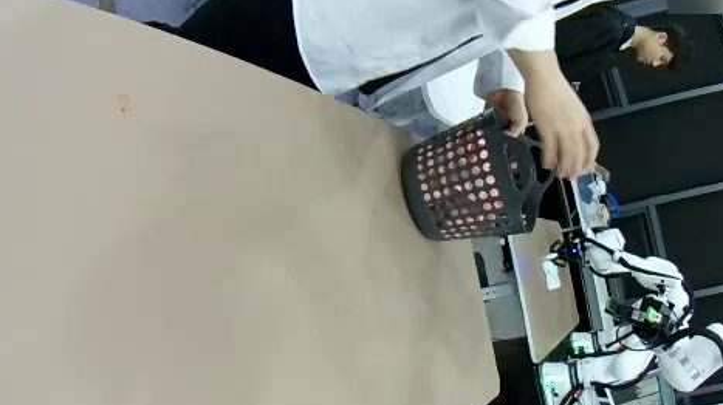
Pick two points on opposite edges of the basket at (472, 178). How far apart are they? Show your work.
True size ≈ 21.2 cm
Edge pixels: (453, 128), (500, 236)
Apparent size = √((500 - 453)² + (236 - 128)²) = 118 px
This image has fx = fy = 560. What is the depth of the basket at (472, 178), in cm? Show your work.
Depth = focal length × true size / apparent size = 560 × 21.2 / 118 = 100.6 cm
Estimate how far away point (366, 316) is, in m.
0.814
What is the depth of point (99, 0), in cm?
142.9
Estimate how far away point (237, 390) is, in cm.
55.3
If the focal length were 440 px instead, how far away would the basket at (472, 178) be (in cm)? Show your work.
Depth = focal length × true size / apparent size = 440 × 21.2 / 118 = 79.1 cm
